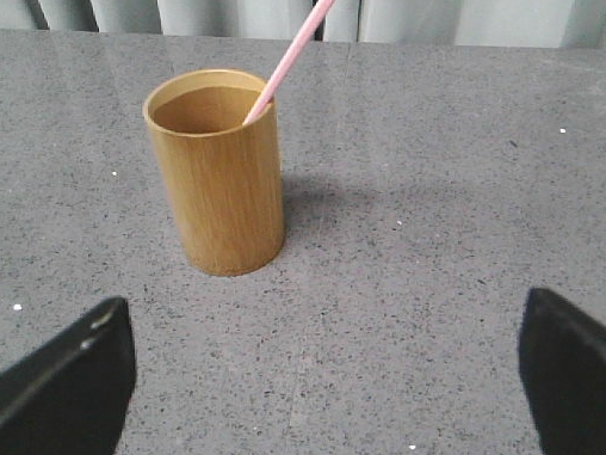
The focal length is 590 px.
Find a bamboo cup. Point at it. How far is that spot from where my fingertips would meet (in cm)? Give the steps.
Where the fingertips would meet: at (340, 337), depth: about 11.7 cm
Bamboo cup: at (218, 165), depth: about 35.9 cm
Forward = object depth - fingertip depth = 35.9 - 11.7 = 24.2 cm
Right of the fingertips: about -6.8 cm
Down from the fingertips: about -3.8 cm
Distance = sqrt(forward^2 + right^2 + down^2) = sqrt(24.2^2 + (-6.8)^2 + (-3.8)^2) = 25.4 cm
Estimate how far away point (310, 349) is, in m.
0.383
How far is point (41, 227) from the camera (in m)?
0.472
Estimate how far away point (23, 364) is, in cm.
8.6
